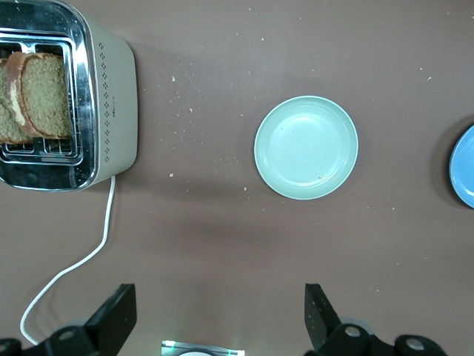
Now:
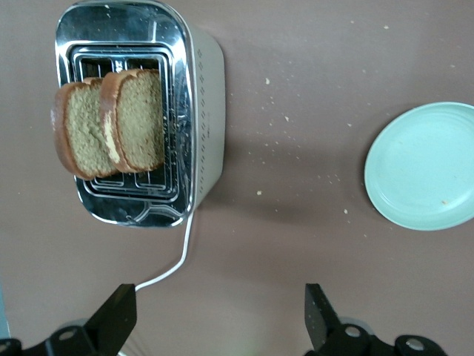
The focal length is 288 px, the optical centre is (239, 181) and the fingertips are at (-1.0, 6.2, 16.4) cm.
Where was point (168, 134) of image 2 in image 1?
[73, 107]
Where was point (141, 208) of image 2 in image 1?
[50, 172]
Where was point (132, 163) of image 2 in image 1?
[37, 127]
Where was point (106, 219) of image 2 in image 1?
[17, 185]
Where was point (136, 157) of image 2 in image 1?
[42, 123]
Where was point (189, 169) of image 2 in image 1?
[92, 137]
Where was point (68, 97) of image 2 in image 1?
out of view
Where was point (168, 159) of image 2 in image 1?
[73, 129]
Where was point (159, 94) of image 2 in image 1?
[65, 75]
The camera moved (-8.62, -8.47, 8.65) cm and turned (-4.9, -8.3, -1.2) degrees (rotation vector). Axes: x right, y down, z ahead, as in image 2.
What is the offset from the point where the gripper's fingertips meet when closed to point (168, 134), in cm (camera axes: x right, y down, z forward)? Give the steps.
Match in image 1: (73, 107)
Lens distortion: small
Without the rotation = (73, 107) rotated by (4.9, 8.3, 1.2) degrees = (123, 83)
Parallax in y = 83 - 134 = -51 px
Pixels from centre = 83 - 181 = -98 px
Depth = (focal length * move down - pixels from centre * move ahead) / parallax = (288 * (-8.47) - (-98) * 8.65) / (-51) = (-2439.36 - (-847.7)) / (-51) = -1591.66 / (-51) = 31.2 cm
Right of the camera = (x - centre x) * depth / focal length = (168 - 239) * 31.2 / 288 = -7.7 cm
Down from the camera = (y - centre y) * depth / focal length = (134 - 181) * 31.2 / 288 = -5.1 cm
Offset = (right, down, depth) - fingertips = (-7.7, -5.1, 31.2) - (-1.0, 6.2, 16.4) = (-6.7, -11.3, 14.8) cm
Would closing now pinch that exact spot? no
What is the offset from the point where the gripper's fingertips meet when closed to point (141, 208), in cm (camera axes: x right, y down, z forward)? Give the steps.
Match in image 1: (50, 172)
Lens distortion: small
Without the rotation = (50, 172) rotated by (4.9, 8.3, 1.2) degrees = (104, 146)
Parallax in y = 146 - 208 = -62 px
Pixels from centre = 146 - 181 = -35 px
Depth = (focal length * move down - pixels from centre * move ahead) / parallax = (288 * (-8.47) - (-35) * 8.65) / (-62) = (-2439.36 - (-302.75)) / (-62) = -2136.61 / (-62) = 34.5 cm
Right of the camera = (x - centre x) * depth / focal length = (141 - 239) * 34.5 / 288 = -11.7 cm
Down from the camera = (y - centre y) * depth / focal length = (208 - 181) * 34.5 / 288 = 3.2 cm
Offset = (right, down, depth) - fingertips = (-11.7, 3.2, 34.5) - (-1.0, 6.2, 16.4) = (-10.7, -3.0, 18.1) cm
Would closing now pinch that exact spot? no
